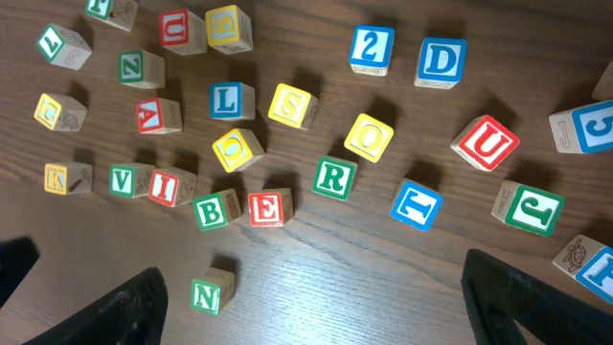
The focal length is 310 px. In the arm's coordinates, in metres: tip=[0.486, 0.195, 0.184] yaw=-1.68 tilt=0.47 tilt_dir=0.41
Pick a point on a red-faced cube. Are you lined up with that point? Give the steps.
Red-faced cube: pixel (486, 142)
Where the gripper would land: (357, 206)
Gap right in the image ≈ 0.094 m
Gap up in the image ≈ 0.054 m
Image right, in the arm's axes = (cos(yaw), sin(yaw)) = (cos(-1.68), sin(-1.68)) = (-0.109, -0.994)
Image up, in the arm's axes = (-sin(yaw), cos(yaw)) = (0.994, -0.109)
Move = gap right * image right + gap up * image up = 0.094 * (-0.109, -0.994) + 0.054 * (0.994, -0.109) = (0.043, -0.099) m
New position = tip + move = (0.486, 0.195) + (0.043, -0.099) = (0.529, 0.096) m
Distance to move = sqrt(0.043^2 + (-0.099)^2) = 0.108 m
Lined up (within 0.02 m)? 0.108 >= 0.02, so no
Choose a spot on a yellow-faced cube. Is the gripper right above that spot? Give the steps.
Yellow-faced cube: pixel (237, 148)
Where the gripper would land: (357, 206)
Gap right in the image ≈ -0.100 m
Gap up in the image ≈ 0.051 m
Image right, in the arm's axes = (cos(yaw), sin(yaw)) = (cos(-1.68), sin(-1.68)) = (-0.109, -0.994)
Image up, in the arm's axes = (-sin(yaw), cos(yaw)) = (0.994, -0.109)
Move = gap right * image right + gap up * image up = -0.100 * (-0.109, -0.994) + 0.051 * (0.994, -0.109) = (0.062, 0.094) m
New position = tip + move = (0.486, 0.195) + (0.062, 0.094) = (0.548, 0.289) m
Distance to move = sqrt(0.062^2 + 0.094^2) = 0.113 m
Lined up (within 0.02 m)? 0.113 >= 0.02, so no
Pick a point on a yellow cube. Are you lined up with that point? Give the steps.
Yellow cube: pixel (371, 133)
Where the gripper would land: (357, 206)
Gap right in the image ≈ 0.013 m
Gap up in the image ≈ 0.062 m
Image right, in the arm's axes = (cos(yaw), sin(yaw)) = (cos(-1.68), sin(-1.68)) = (-0.109, -0.994)
Image up, in the arm's axes = (-sin(yaw), cos(yaw)) = (0.994, -0.109)
Move = gap right * image right + gap up * image up = 0.013 * (-0.109, -0.994) + 0.062 * (0.994, -0.109) = (0.060, -0.020) m
New position = tip + move = (0.486, 0.195) + (0.060, -0.020) = (0.546, 0.175) m
Distance to move = sqrt(0.060^2 + (-0.020)^2) = 0.063 m
Lined up (within 0.02 m)? 0.063 >= 0.02, so no
